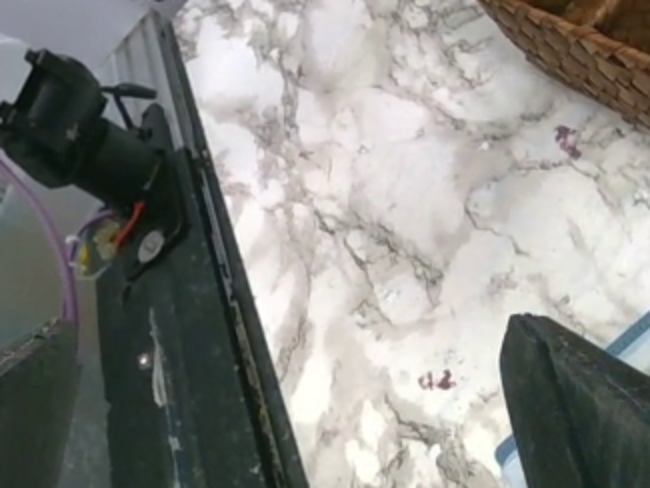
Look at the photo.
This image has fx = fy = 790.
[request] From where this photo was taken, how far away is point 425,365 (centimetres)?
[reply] 38.6 centimetres.
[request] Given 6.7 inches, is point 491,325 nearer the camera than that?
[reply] No.
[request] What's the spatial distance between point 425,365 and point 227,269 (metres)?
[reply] 0.202 metres.
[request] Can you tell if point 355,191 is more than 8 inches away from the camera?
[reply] Yes.
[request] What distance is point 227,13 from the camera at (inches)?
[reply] 29.0 inches.
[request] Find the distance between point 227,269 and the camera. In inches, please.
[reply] 21.5 inches.
